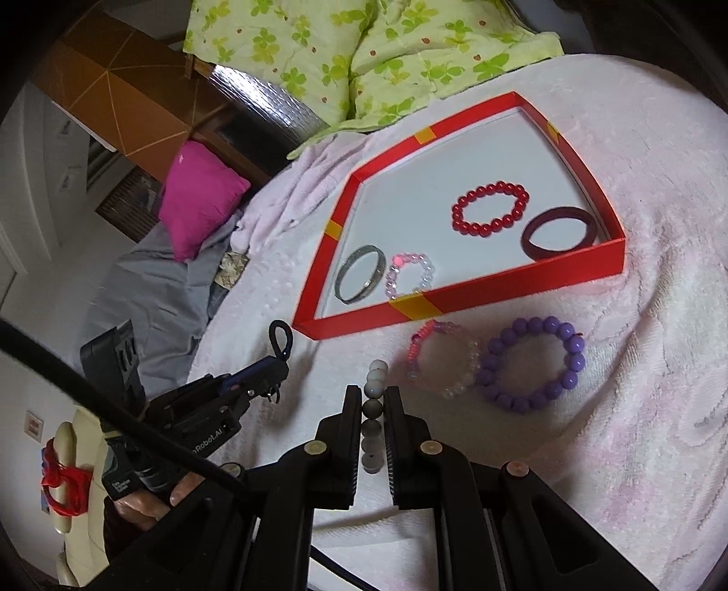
1. Which is more close to camera, the point at (x=510, y=252) or the point at (x=211, y=146)?
A) the point at (x=510, y=252)
B) the point at (x=211, y=146)
A
2. Work out how far the point at (x=213, y=158) is from the camera's viewpoint.
A) 1387 mm
B) 729 mm
B
3. The point at (x=426, y=473) — depth?
A) 37 mm
B) 71 mm
C) 136 mm
B
4. Camera-to-point at (x=391, y=378) range?
A) 190 mm
B) 124 mm
A
5. The point at (x=295, y=96) is how far from the camera?
A) 1107 mm
B) 691 mm
B
6. distance from camera to the point at (x=327, y=523)?
A) 331 mm
B) 164 mm
C) 669 mm
D) 81 mm
B
7. Give an estimate of the distance between the point at (x=213, y=158) and the point at (x=426, y=473).
A) 1583 mm
B) 456 mm
C) 1045 mm
D) 690 mm
C
8. The point at (x=327, y=523) and the point at (x=391, y=378): distance?
A) 60 mm
B) 121 mm
B
